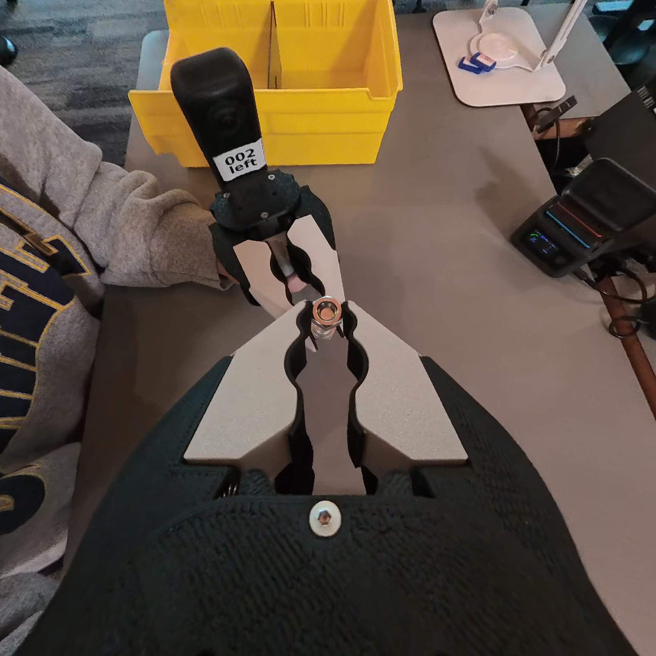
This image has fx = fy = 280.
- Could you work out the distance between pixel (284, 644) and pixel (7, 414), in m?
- 0.306 m or so.
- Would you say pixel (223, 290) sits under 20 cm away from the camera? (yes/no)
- no
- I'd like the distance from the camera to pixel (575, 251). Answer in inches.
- Close to 11.3 in.
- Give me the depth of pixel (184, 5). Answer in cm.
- I'd say 35.8 cm.
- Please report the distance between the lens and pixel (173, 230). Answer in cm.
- 28.3 cm from the camera.
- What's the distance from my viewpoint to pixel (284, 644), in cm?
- I'd say 3.8 cm.
